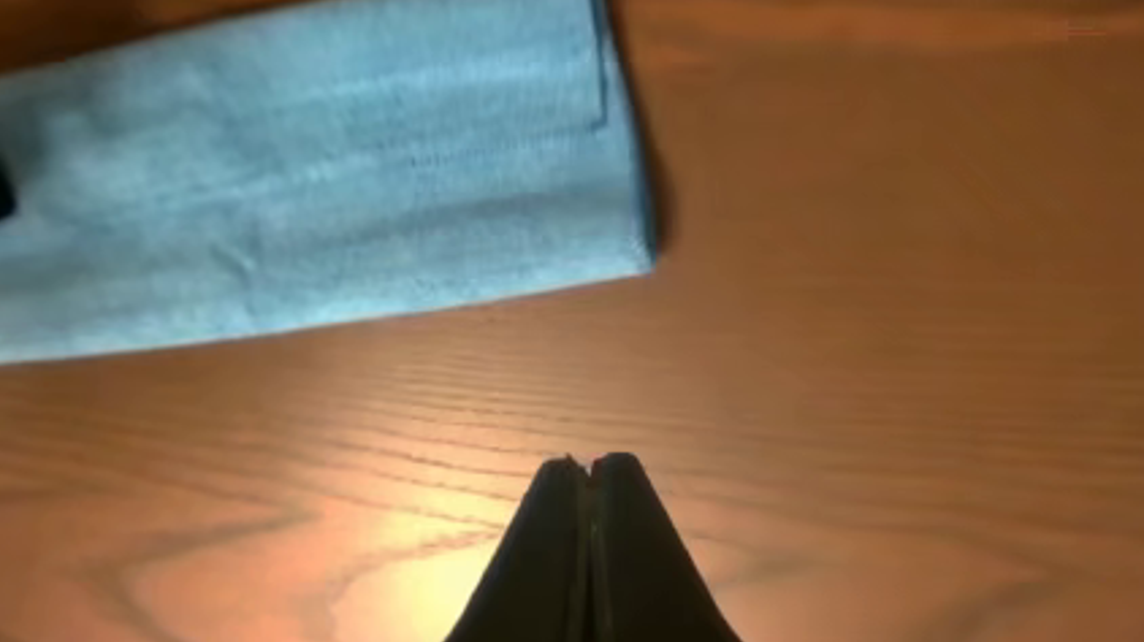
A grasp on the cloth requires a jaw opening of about 12 cm.
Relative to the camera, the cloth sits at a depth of 35 cm.
